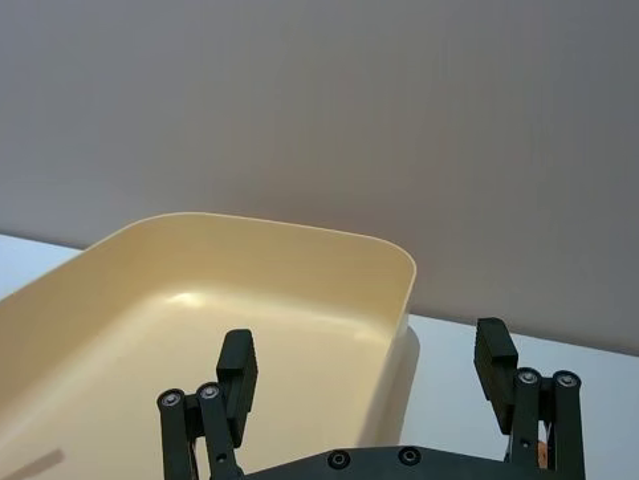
Operator: I'd like the distance from the camera to the box at (261, 224). (in millimetres)
Robot: 447
Operator: nearer the camera? point (617, 271) or point (134, 275)
Robot: point (617, 271)
Operator: Let me know the depth of point (290, 97). (in millimetres)
Robot: 416
Operator: Estimate the distance that separates the box at (261, 224) and point (290, 97). (in millimetres)
Robot: 109
Operator: Point (16, 277) or point (536, 248), which one's closer?
Robot: point (536, 248)
Operator: How far into the scene is point (590, 210), counting from the camera, in millimetres?
Robot: 375
Operator: How far away does point (85, 354) sit from the point where this was shot, in millimetres?
Robot: 406
